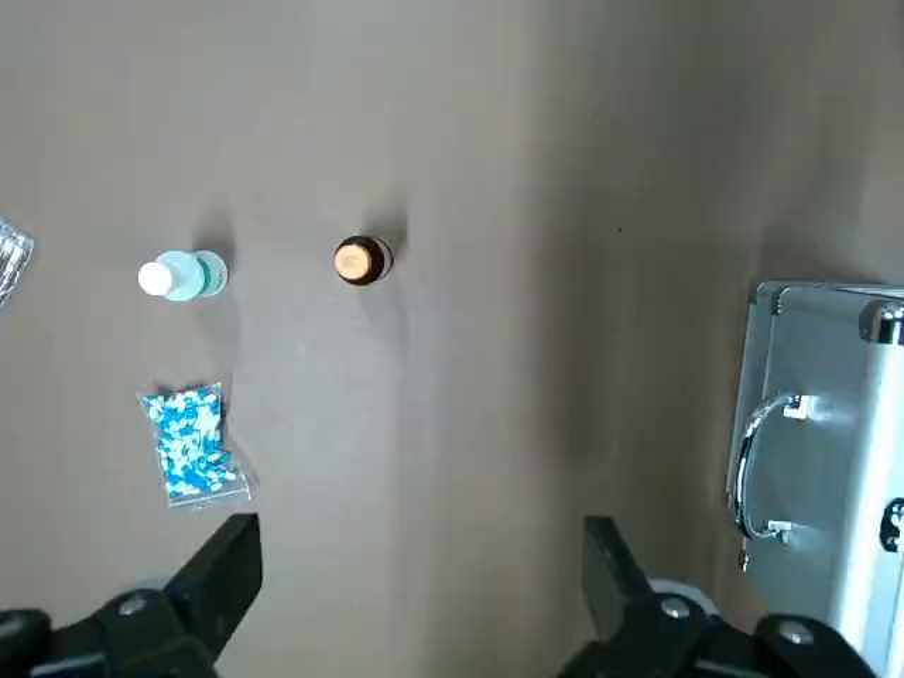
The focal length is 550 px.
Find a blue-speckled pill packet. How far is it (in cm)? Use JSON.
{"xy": [202, 476], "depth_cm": 59.1}
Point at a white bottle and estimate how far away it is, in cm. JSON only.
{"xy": [177, 276], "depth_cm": 47.5}
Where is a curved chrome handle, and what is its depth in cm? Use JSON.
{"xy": [793, 403], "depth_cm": 38.3}
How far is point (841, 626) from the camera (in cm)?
33.5
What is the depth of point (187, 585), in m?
0.107
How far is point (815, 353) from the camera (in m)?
0.376
